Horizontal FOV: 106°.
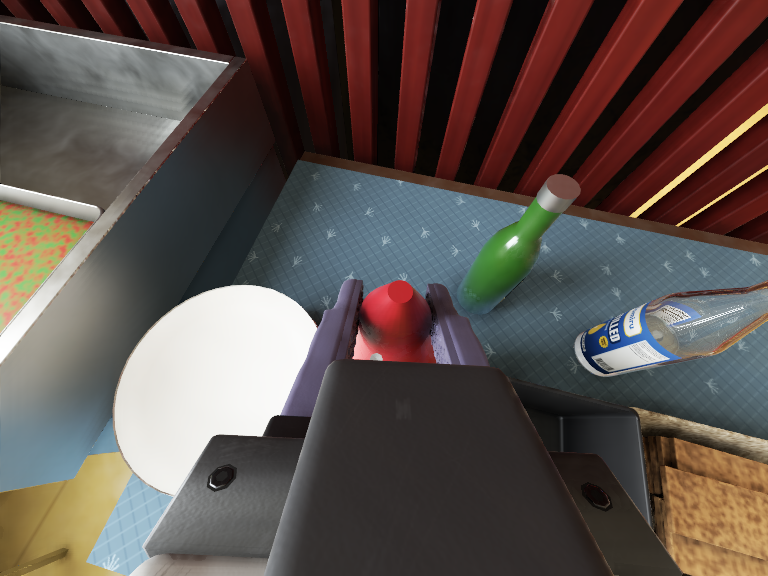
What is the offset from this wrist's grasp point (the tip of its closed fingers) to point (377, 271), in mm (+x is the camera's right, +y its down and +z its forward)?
(-16, -30, 286)

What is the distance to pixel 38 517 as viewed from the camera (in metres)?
0.919

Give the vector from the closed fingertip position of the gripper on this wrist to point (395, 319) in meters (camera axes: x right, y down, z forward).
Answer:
(-0.001, 0.009, -0.051)

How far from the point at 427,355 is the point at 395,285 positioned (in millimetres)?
72

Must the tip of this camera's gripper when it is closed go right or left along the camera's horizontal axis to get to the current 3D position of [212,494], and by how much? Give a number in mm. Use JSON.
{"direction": "left", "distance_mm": 35}

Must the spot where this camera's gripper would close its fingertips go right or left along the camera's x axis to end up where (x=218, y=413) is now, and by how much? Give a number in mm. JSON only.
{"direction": "left", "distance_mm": 162}

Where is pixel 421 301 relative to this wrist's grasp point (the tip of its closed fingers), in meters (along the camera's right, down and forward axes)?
(0.010, 0.002, -0.043)

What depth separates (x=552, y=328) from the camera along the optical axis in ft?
1.386

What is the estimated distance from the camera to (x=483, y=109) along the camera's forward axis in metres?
0.675

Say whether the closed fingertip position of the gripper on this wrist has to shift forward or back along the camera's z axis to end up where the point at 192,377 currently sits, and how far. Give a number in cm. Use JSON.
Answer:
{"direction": "forward", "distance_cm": 11.6}

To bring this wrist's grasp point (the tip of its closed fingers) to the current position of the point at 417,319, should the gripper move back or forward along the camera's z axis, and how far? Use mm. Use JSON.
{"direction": "back", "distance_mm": 46}

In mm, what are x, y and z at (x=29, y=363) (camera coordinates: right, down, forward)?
(-316, 67, 257)

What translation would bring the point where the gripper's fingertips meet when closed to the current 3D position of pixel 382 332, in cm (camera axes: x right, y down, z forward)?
(-0.7, 1.6, -4.3)

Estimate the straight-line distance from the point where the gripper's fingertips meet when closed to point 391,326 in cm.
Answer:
4.9

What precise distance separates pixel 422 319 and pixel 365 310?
26mm

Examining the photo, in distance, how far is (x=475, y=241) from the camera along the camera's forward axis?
48.4 cm

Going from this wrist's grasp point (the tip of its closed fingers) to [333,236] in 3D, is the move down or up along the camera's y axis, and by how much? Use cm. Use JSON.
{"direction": "up", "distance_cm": 9.0}

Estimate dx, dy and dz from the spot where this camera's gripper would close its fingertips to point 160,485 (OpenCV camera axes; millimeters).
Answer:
(-193, 161, 72)

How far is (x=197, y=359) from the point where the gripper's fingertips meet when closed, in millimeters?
241
